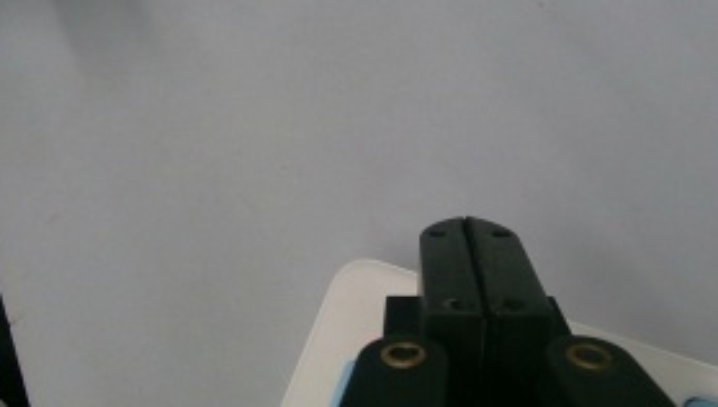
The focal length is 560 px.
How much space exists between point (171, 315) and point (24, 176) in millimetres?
110

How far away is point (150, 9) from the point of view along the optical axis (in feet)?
0.96

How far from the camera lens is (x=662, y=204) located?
18.6cm

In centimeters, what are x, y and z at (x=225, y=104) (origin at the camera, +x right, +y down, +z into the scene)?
(-5.9, -4.4, 25.6)

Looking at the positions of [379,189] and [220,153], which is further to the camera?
[220,153]

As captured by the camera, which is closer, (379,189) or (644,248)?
(644,248)

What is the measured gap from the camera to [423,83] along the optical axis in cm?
23.1

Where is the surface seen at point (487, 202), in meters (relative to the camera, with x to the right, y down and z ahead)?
(0.048, 0.000, 0.205)

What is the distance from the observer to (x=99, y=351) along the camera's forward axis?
22.7 cm

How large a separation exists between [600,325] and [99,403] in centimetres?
18.6

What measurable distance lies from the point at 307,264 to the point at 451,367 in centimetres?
14.4

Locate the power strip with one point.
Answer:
(359, 331)

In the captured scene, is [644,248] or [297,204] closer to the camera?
[644,248]

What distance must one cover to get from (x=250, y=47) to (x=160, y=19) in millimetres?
57

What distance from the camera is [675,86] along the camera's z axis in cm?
20.0

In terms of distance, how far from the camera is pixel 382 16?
0.822 feet

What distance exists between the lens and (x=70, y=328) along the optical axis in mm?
234

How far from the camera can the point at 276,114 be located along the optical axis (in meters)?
0.25
